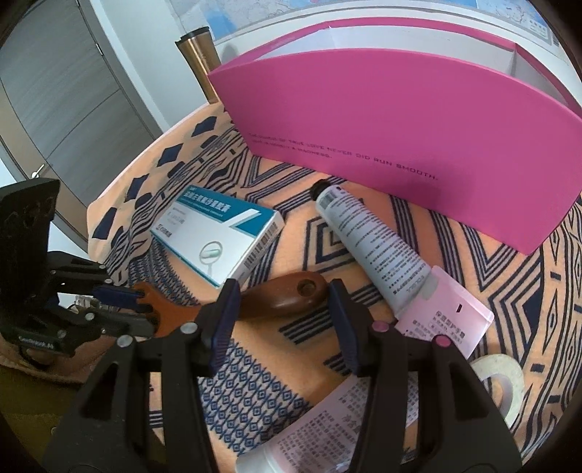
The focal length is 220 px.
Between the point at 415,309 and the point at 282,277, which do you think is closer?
the point at 415,309

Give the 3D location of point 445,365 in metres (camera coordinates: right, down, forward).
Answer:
(0.054, 0.046, 0.049)

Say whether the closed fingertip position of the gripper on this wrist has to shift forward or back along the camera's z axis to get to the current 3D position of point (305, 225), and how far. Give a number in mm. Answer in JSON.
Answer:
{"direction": "forward", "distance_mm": 32}

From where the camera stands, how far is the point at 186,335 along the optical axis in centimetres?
7.1

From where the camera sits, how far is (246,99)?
0.165 meters

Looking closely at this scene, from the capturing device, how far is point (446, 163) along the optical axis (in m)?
0.098

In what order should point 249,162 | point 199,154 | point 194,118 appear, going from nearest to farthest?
point 249,162
point 199,154
point 194,118

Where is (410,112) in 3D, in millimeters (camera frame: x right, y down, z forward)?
(66, -60, 90)

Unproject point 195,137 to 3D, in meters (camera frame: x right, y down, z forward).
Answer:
(-0.150, -0.157, 0.344)

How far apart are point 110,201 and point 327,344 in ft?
1.390

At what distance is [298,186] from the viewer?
0.188m

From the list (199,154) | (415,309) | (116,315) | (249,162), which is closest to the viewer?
(415,309)

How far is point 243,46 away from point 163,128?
3.437ft

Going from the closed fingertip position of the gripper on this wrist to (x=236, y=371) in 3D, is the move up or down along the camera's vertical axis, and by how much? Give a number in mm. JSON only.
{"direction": "down", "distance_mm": 48}

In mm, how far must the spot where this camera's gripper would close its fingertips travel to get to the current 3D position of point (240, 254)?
36

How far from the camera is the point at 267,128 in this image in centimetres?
18.5

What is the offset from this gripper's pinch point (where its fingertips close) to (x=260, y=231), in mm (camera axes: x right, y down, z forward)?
(-16, -35, 18)

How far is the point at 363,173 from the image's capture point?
15.6 cm

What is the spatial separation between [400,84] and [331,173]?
10.5 cm

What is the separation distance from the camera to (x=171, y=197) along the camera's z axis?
24.8 centimetres

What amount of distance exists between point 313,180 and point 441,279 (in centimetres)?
12.9

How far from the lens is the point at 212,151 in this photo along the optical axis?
0.284 m

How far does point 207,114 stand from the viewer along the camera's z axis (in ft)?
1.352

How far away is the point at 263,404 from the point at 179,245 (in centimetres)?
13.0

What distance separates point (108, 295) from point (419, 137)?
0.792 ft

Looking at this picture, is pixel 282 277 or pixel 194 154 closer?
pixel 282 277

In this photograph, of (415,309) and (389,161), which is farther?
(389,161)
